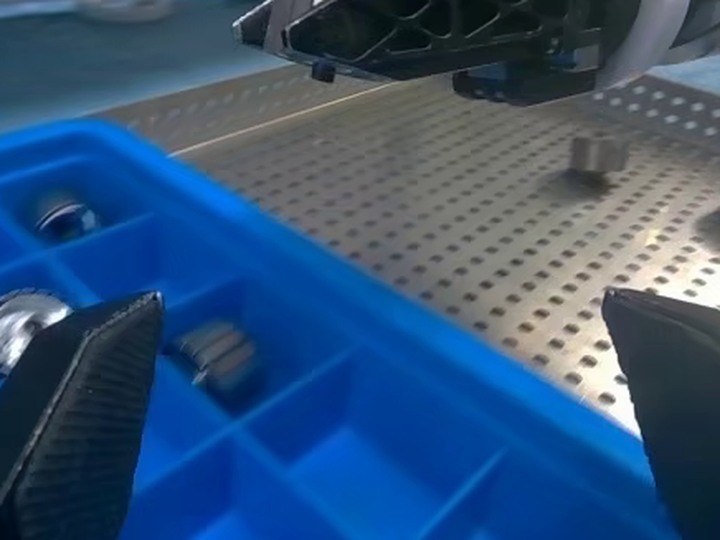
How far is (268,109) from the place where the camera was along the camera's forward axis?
1.508ft

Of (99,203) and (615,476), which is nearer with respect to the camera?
(615,476)

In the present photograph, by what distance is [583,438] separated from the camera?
17.6cm

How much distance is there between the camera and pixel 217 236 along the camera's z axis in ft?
0.828

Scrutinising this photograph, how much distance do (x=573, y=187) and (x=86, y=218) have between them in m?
0.297

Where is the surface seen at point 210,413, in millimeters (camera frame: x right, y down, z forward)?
(-45, 43, 192)

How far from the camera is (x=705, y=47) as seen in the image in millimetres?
215

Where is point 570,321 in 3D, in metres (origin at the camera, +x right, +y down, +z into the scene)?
(0.095, 0.023, 0.301)

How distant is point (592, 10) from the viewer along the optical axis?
0.590 feet

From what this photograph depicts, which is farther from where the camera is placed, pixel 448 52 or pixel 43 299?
pixel 43 299

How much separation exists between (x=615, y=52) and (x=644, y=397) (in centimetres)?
13.1

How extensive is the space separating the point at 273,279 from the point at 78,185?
0.400 feet

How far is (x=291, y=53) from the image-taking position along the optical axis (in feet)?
0.513

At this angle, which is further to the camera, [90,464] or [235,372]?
[235,372]

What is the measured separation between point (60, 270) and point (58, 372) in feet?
0.605

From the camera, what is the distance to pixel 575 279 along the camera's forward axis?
0.331 meters

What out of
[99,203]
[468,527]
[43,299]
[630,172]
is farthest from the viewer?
[630,172]

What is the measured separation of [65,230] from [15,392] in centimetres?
23.1

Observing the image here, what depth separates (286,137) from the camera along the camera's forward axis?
449 mm

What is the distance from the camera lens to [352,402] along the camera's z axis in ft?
0.739

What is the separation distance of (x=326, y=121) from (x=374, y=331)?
300 millimetres

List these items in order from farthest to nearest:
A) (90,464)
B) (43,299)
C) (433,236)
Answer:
(433,236) > (43,299) > (90,464)

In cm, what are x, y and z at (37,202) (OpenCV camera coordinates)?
(-14.5, -3.0, 27.8)
